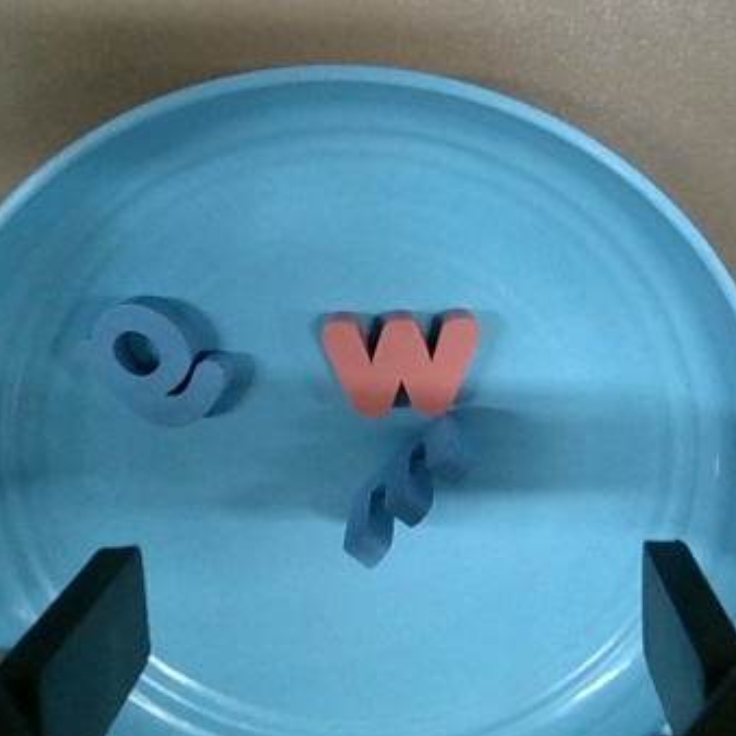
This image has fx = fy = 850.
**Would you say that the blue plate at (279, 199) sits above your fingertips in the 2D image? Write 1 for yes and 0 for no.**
1

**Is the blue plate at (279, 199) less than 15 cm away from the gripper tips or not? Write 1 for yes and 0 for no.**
1

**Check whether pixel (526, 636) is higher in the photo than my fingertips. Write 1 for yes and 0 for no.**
0

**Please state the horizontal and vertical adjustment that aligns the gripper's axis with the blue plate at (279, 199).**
2.8 cm to the left; 6.7 cm up

